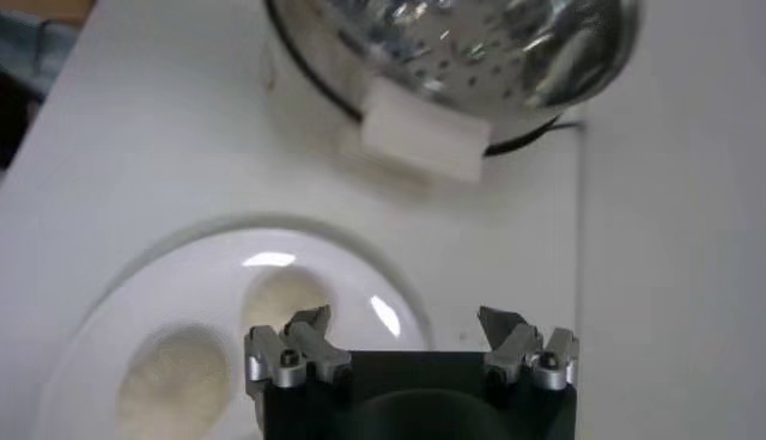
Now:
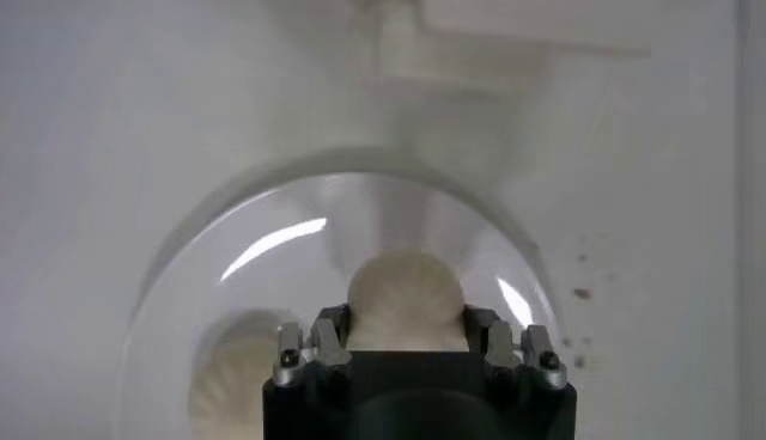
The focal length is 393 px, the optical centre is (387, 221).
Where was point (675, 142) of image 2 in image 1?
[587, 229]
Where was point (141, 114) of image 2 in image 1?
[177, 125]
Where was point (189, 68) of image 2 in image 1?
[224, 100]
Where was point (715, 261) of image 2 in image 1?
[613, 329]
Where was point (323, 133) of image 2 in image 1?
[317, 168]
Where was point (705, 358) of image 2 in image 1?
[601, 412]
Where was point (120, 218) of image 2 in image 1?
[136, 200]
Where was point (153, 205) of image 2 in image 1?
[167, 195]
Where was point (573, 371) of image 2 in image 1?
hidden
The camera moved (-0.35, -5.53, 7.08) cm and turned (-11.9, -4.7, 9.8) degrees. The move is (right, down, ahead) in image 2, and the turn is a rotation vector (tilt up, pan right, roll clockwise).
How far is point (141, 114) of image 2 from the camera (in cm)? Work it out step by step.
Same point in image 1: (177, 125)
Lens distortion: small
Corrected for the turn = (177, 125) rotated by (11.9, 4.7, -9.8) degrees = (184, 76)
Disparity in x = 184 - 141 = 43 px
Pixels from centre = 184 - 387 = -203 px
Depth = (focal length * move right - pixels from centre * move ahead) / disparity = (393 * (-0.35) - (-203) * 7.08) / 43 = (-137.55 - (-1437.24)) / 43 = 1299.69 / 43 = 30.2 cm
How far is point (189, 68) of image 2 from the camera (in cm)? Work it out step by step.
Same point in image 1: (224, 100)
Lens distortion: small
Corrected for the turn = (224, 100) rotated by (11.9, 4.7, -9.8) degrees = (223, 39)
Disparity in x = 223 - 189 = 34 px
Pixels from centre = 223 - 387 = -164 px
Depth = (focal length * move right - pixels from centre * move ahead) / disparity = (393 * (-0.35) - (-164) * 7.08) / 34 = (-137.55 - (-1161.12)) / 34 = 1023.57 / 34 = 30.1 cm
